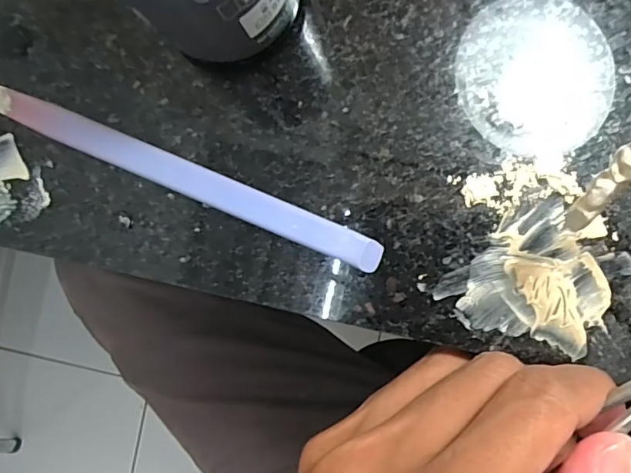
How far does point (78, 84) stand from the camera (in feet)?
0.540

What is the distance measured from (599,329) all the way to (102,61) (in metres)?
0.166

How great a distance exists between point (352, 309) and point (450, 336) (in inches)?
1.17

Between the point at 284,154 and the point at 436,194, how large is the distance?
4.6 centimetres

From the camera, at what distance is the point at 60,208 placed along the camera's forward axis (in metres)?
0.164

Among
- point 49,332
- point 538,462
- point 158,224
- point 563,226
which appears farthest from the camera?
point 49,332

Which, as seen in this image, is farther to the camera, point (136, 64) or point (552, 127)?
point (136, 64)

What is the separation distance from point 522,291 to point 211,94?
0.109m

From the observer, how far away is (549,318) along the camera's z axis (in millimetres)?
137

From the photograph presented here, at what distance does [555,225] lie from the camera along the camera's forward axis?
0.138m

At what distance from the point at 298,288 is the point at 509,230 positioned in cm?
6.4

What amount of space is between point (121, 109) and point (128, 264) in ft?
0.153

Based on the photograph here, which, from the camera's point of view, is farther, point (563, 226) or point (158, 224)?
point (158, 224)

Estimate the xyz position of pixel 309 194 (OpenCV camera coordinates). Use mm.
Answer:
(-1, -12, 151)

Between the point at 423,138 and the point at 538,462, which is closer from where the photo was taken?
the point at 538,462

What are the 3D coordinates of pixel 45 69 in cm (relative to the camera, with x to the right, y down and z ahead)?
(-8.0, -4.9, 16.7)

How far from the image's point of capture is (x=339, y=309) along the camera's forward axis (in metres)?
0.147

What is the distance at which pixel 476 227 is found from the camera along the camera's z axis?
0.467 ft

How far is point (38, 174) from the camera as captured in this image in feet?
0.548

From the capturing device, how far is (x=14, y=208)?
16.6 cm

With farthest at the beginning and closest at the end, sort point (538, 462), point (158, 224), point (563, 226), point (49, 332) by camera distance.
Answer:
point (49, 332) > point (158, 224) > point (563, 226) > point (538, 462)

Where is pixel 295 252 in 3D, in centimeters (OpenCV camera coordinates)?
(-0.5, 0.5, 15.1)

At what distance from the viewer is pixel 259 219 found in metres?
0.151
